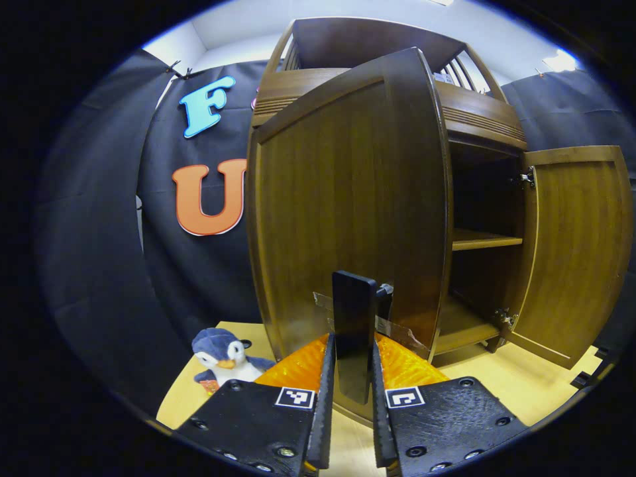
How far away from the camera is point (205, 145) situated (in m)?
0.648

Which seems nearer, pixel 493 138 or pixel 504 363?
pixel 493 138

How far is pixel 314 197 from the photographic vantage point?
0.186 metres

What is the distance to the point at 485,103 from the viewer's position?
0.763 ft

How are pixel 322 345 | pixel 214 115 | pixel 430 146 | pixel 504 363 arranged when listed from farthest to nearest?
pixel 214 115 > pixel 504 363 > pixel 322 345 > pixel 430 146

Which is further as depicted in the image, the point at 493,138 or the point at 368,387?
the point at 493,138

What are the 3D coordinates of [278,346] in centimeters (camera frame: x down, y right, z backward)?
(21.5, -7.8, -33.0)

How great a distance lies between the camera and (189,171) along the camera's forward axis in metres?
0.651

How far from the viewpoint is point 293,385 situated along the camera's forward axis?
7.3 centimetres

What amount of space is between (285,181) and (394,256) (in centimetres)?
15.7

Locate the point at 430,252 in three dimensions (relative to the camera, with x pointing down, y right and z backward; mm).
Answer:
(9, 63, -107)

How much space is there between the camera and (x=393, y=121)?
0.112 meters

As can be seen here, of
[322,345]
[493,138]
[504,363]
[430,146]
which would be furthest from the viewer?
[504,363]

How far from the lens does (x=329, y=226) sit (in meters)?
0.172

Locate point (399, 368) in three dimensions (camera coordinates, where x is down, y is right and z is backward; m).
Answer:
(0.073, 0.037, -0.080)

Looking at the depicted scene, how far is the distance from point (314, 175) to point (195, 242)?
2.219ft

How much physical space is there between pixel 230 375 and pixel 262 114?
49.1 cm

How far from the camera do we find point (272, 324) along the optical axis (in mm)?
321

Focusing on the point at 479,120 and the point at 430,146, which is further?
the point at 479,120

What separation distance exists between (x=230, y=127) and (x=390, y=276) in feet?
2.677

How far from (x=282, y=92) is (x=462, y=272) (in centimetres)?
69.2

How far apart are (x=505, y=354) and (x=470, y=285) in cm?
26.7

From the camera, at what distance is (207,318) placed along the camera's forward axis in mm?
727
